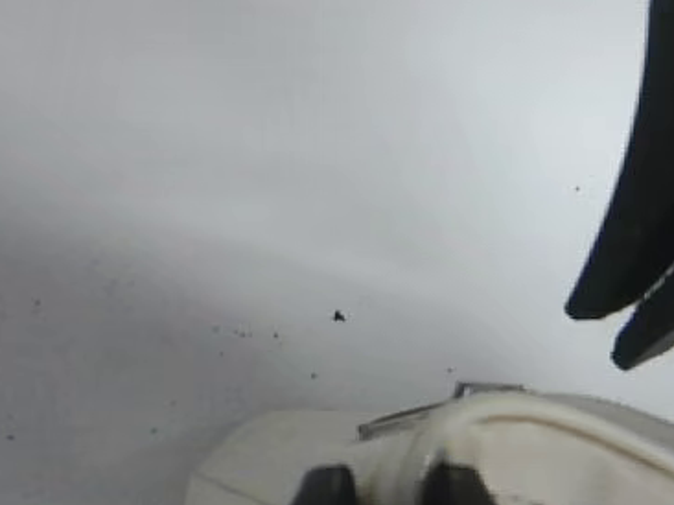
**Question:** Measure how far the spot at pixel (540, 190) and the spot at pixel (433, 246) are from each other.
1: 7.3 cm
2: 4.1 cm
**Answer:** 2: 4.1 cm

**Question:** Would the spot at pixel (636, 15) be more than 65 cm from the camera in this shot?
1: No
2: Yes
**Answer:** 1: No

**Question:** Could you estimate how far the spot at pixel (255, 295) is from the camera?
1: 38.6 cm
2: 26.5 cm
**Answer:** 2: 26.5 cm

